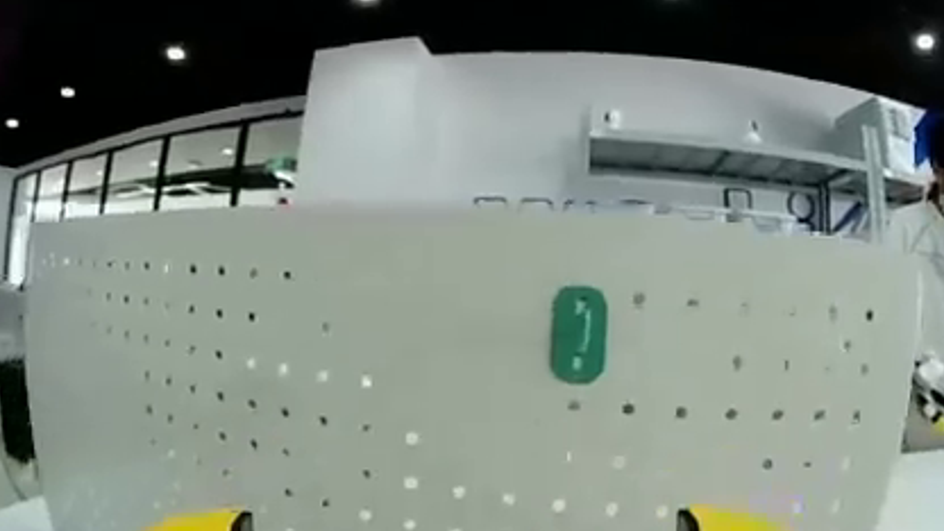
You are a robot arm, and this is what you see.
What's the minimum gripper opening that fits around the green hook assembly, in metres? about 0.026 m
Compute the real length of the green hook assembly. Answer in metres. about 0.045 m
How far apart, point to point, are the white perforated mounting plate at (371, 482) and the green hook assembly at (579, 332), in metres? about 0.135 m
